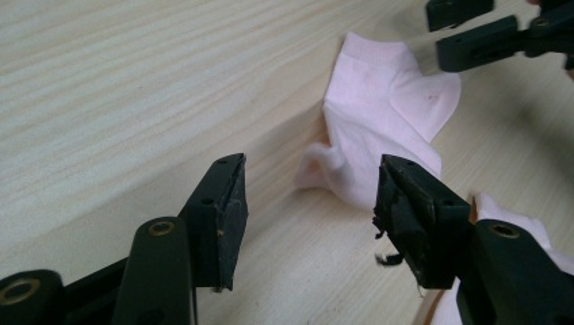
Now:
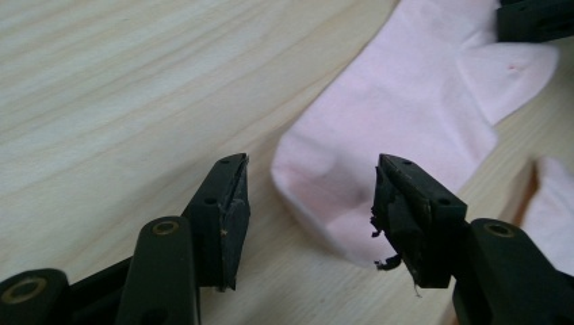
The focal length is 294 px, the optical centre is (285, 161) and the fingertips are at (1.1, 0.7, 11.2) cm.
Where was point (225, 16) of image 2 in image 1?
[221, 84]
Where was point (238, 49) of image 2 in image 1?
[233, 110]
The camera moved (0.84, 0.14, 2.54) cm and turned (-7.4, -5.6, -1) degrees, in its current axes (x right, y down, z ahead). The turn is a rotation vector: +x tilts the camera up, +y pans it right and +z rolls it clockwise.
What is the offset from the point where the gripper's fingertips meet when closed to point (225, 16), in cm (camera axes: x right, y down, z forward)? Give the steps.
Same point in image 1: (221, 84)
Lens distortion: small
With the camera's turn undone = (221, 84) rotated by (7.4, 5.6, 1) degrees = (250, 42)
Disparity in y = 42 - 16 = 26 px
Pixels from centre = 42 - 161 = -119 px
Depth = (focal length × move down - pixels from centre × move ahead) / disparity = (294 × 0.14 - (-119) × 2.54) / 26 = (41.16 - (-302.26)) / 26 = 343.42 / 26 = 13.2 cm
Right of the camera = (x - centre x) × depth / focal length = (225 - 285) × 13.2 / 294 = -2.7 cm
Down from the camera = (y - centre y) × depth / focal length = (16 - 161) × 13.2 / 294 = -6.5 cm
From the fingertips = (right, down, depth) - fingertips = (-2.7, -6.5, 13.2) - (1.1, 0.7, 11.2) = (-3.8, -7.2, 2.0) cm
Between the fingers? no
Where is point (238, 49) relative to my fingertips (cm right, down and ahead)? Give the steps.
Same point in image 1: (233, 110)
Lens distortion: small
With the camera's turn undone = (233, 110) rotated by (7.4, 5.6, 1) degrees = (262, 70)
Disparity in x = 262 - 238 = 24 px
Pixels from centre = 262 - 285 = -23 px
Depth = (focal length × move right - pixels from centre × move ahead) / disparity = (294 × 0.84 - (-23) × 2.54) / 24 = (246.96 - (-58.42)) / 24 = 305.38 / 24 = 12.7 cm
Right of the camera = (x - centre x) × depth / focal length = (238 - 285) × 12.7 / 294 = -2.0 cm
Down from the camera = (y - centre y) × depth / focal length = (49 - 161) × 12.7 / 294 = -4.8 cm
From the fingertips = (right, down, depth) - fingertips = (-2.0, -4.8, 12.7) - (1.1, 0.7, 11.2) = (-3.1, -5.5, 1.5) cm
Between the fingers? no
